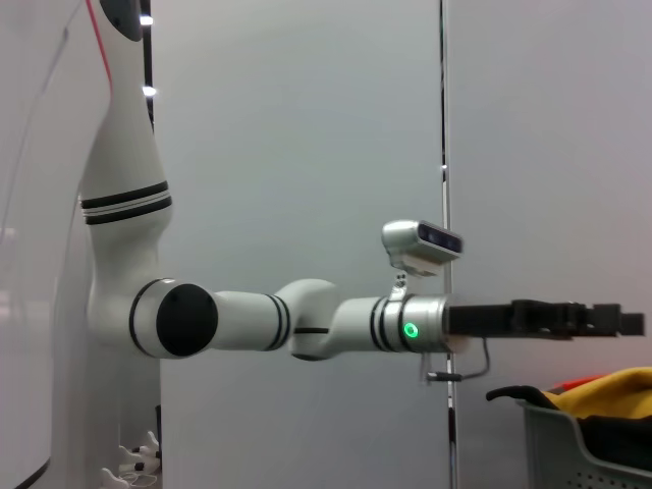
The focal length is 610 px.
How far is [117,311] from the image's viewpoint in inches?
19.84

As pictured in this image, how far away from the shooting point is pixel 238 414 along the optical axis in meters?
0.824

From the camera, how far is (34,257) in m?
0.315

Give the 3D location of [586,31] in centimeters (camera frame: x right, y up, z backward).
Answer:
(31.0, 26.3, -76.2)

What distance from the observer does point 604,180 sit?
0.755 meters

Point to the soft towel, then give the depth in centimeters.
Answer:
(611,393), 64.5 centimeters

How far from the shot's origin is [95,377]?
2.507 meters

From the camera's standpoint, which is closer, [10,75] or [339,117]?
[10,75]

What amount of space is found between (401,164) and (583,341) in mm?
310

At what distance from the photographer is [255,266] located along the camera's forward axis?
81.7 cm

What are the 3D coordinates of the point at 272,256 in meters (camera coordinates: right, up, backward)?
(-0.080, -0.013, -0.814)

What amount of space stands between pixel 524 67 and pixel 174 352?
0.548m

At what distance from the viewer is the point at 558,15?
30.20 inches

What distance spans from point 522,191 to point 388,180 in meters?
0.165

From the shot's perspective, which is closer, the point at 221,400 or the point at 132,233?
the point at 132,233

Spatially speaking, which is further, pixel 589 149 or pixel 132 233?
pixel 589 149

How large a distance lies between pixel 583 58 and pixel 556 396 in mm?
409

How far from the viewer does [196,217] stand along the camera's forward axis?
832 mm
